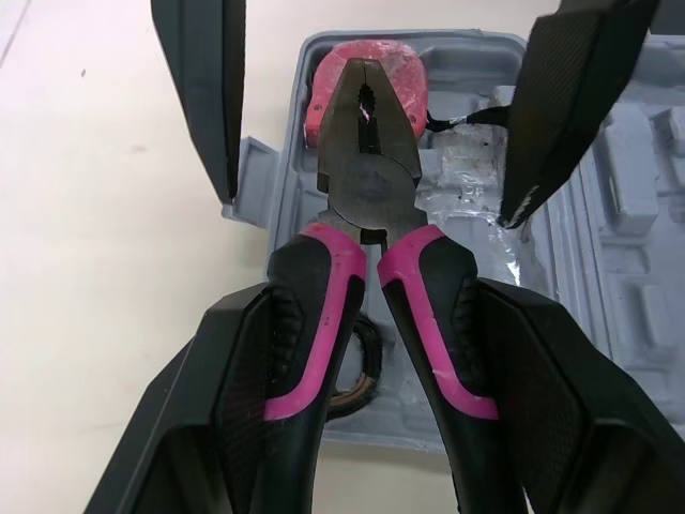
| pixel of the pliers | 368,161 |
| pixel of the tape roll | 359,380 |
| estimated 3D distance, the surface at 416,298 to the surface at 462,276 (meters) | 0.011 |
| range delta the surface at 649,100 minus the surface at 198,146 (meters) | 0.121 |
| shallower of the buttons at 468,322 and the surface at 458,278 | Not in this picture. |
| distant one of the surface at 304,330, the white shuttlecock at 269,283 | Not in the image. |
